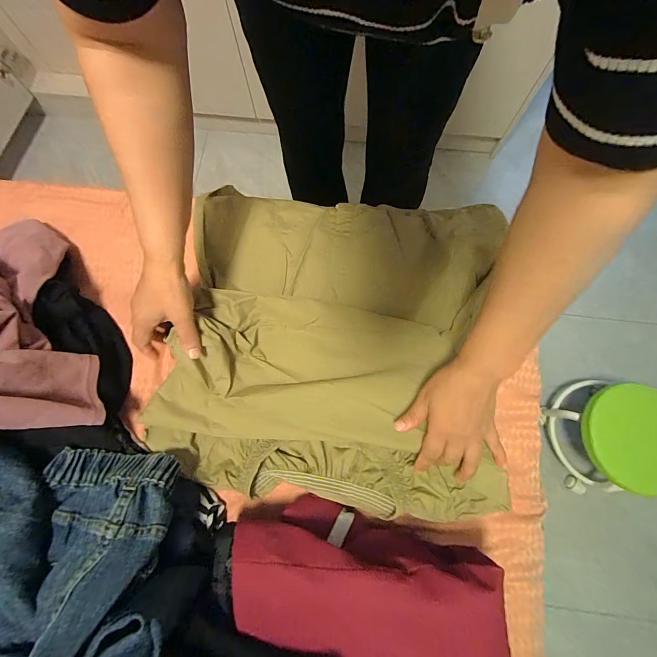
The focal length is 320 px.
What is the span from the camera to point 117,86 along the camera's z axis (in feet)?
0.94

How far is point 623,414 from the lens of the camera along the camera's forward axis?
2.522ft

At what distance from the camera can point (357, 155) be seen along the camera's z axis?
66.1 centimetres

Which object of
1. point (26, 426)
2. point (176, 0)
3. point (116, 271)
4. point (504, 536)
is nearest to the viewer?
point (176, 0)

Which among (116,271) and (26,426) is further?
(116,271)

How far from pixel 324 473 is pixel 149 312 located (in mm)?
298

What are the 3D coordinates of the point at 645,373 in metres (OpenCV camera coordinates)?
(0.999, 0.143, 1.014)

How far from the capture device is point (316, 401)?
17.19 inches

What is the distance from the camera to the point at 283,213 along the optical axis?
53.1 centimetres

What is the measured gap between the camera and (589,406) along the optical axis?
802 millimetres

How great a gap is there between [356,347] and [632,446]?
734 millimetres

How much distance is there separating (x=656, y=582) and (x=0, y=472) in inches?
60.25

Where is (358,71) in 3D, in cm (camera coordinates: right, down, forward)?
(5.1, -43.8, 54.7)

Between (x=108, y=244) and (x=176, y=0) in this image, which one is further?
(x=108, y=244)

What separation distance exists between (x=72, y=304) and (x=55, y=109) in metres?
1.25

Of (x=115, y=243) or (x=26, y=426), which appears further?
(x=115, y=243)

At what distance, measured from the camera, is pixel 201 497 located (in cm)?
42.7

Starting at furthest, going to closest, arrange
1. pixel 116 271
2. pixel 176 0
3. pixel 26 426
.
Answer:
pixel 116 271 > pixel 26 426 > pixel 176 0

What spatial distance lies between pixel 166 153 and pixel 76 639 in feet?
1.45

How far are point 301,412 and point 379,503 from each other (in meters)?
0.15

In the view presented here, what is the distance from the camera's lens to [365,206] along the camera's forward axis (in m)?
0.54

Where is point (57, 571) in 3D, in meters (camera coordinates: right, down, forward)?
(-0.267, 0.239, 0.316)

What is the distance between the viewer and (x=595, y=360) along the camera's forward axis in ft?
3.56
